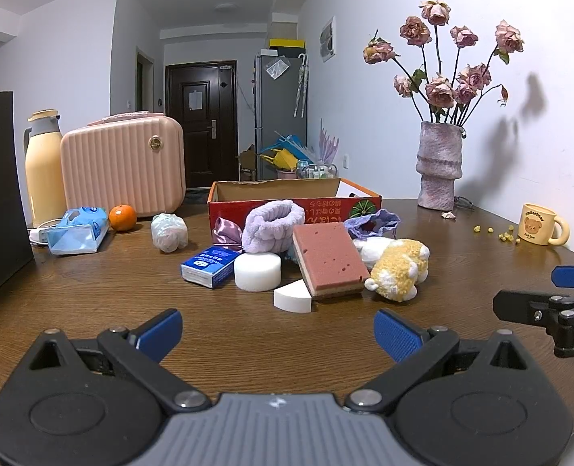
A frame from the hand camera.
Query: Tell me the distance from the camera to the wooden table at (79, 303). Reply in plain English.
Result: Roughly 31.8 cm.
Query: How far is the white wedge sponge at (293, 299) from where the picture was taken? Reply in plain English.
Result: Estimated at 32.4 cm.
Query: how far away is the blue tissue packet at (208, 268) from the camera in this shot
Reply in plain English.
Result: It's roughly 37.2 cm from the lens.
